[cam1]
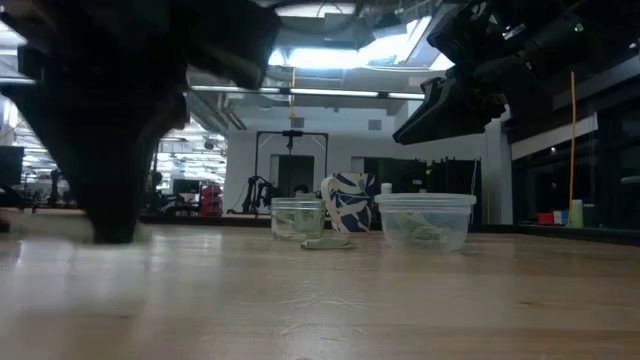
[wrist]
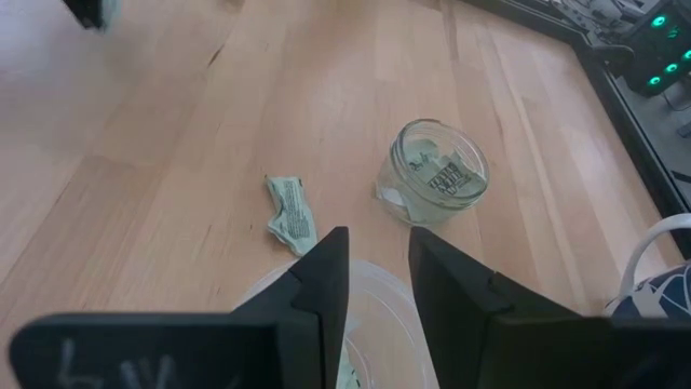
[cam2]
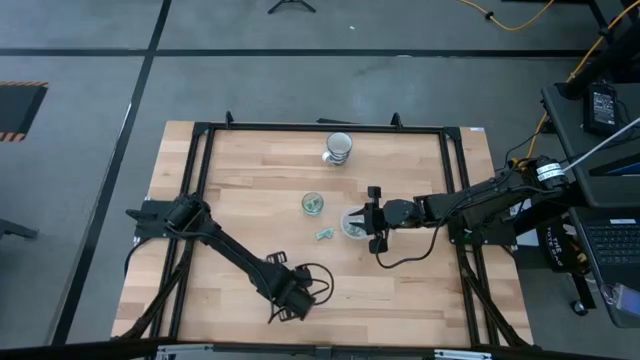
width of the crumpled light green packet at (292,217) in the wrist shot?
around 0.026 m

